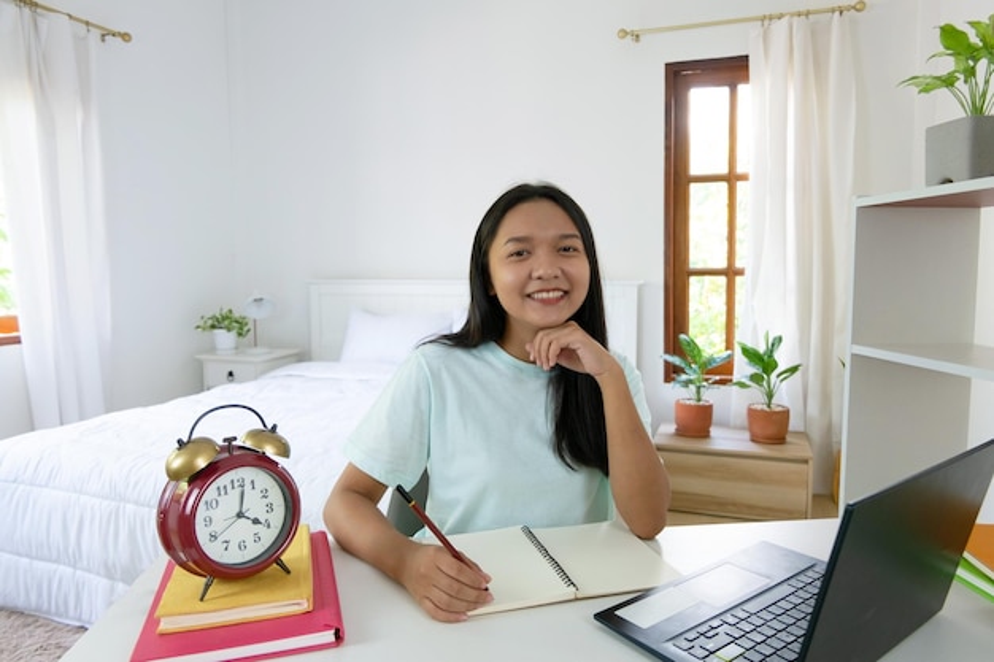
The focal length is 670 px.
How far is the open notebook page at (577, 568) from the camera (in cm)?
87.7
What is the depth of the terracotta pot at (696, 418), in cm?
303.7
